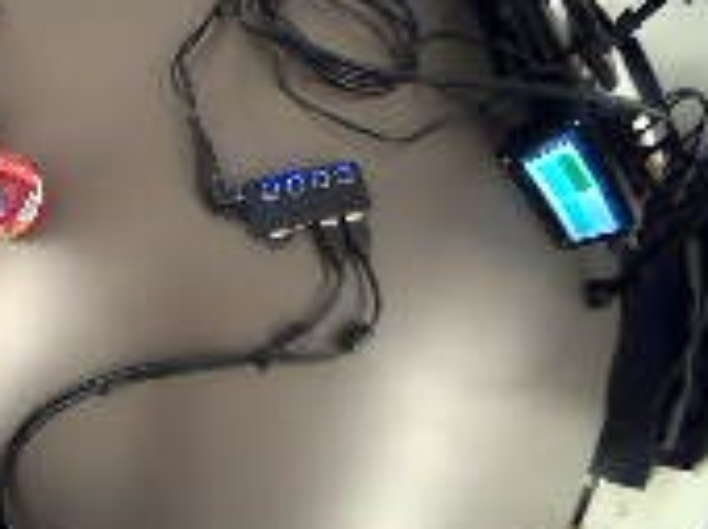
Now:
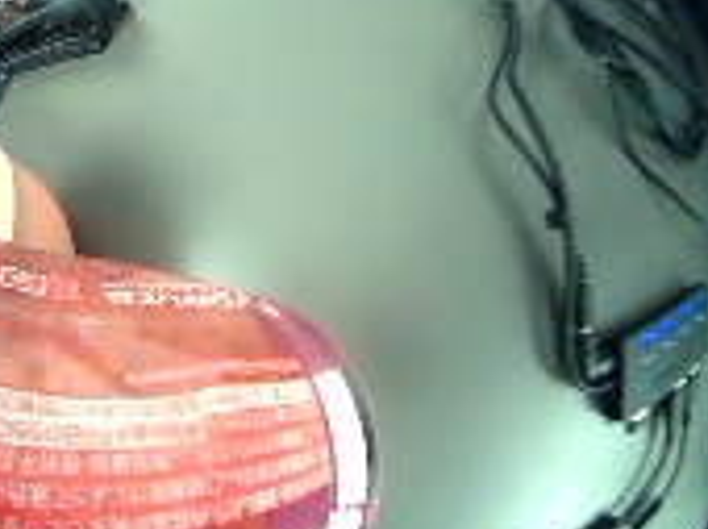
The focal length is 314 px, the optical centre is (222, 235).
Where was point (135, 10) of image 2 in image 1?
out of view
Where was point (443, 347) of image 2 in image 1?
[123, 188]
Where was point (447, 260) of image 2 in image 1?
[129, 144]
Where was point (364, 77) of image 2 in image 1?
[109, 51]
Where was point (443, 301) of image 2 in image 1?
[124, 164]
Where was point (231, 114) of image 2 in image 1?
[32, 73]
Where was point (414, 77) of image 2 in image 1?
[137, 50]
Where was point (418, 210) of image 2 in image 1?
[117, 120]
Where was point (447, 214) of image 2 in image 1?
[133, 121]
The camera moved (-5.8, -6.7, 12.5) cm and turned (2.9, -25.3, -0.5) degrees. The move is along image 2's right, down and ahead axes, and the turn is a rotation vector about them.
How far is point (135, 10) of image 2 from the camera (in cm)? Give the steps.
Match in image 1: out of view, so can't triangulate
Depth by eye ~ 26.0 cm
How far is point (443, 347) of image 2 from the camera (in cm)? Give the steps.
Match in image 1: (123, 188)
Lens distortion: too large to triangulate
Depth by eye ~ 10.4 cm
